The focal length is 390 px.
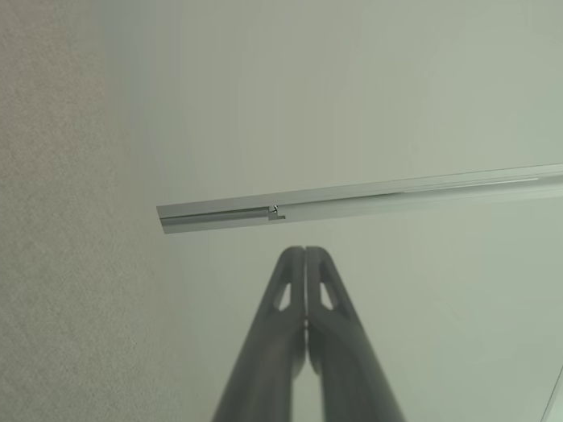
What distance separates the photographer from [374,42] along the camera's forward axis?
1.492ft

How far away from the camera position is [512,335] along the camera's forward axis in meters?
0.69

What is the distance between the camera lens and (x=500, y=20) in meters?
0.44

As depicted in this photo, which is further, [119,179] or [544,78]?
[544,78]

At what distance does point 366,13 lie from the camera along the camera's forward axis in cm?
44.3

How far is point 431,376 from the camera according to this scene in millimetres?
783

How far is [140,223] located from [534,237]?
555 millimetres

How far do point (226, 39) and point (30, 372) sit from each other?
0.38 m

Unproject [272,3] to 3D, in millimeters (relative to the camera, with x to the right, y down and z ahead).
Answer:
(-9, -226, 440)

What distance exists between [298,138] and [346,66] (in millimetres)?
103

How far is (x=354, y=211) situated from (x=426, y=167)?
11.5 centimetres

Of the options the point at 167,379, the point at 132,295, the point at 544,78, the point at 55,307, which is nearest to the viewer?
the point at 55,307

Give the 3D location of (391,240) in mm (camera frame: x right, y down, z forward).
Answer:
(170, 46, 600)

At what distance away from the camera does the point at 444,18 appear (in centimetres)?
44.2

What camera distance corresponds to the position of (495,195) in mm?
539

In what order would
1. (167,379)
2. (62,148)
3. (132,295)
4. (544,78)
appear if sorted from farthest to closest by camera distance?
1. (544,78)
2. (167,379)
3. (132,295)
4. (62,148)

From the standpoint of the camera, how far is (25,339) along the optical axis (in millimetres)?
207

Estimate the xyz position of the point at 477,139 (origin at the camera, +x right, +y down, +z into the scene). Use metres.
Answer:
(0.256, -0.094, 0.504)

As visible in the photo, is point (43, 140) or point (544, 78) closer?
point (43, 140)

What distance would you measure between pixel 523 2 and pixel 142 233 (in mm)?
485

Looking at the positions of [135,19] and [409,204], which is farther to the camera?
[409,204]

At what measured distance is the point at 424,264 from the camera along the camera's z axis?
61.8 cm

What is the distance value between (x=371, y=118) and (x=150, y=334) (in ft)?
1.16
